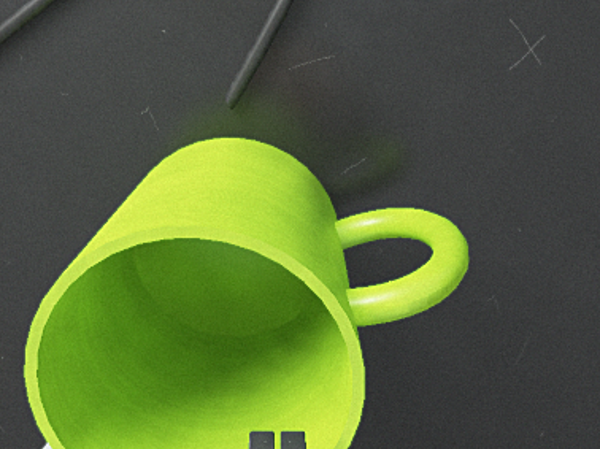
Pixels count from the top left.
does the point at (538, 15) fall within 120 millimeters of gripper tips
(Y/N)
N
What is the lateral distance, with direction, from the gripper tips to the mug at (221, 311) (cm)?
2 centimeters to the left, approximately.
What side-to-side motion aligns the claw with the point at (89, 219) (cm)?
Estimate: 7 centimeters to the left.
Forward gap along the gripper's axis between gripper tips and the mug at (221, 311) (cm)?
That'd be 11 centimeters.
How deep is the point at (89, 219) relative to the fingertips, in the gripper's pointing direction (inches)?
The point at (89, 219) is 4 inches ahead.
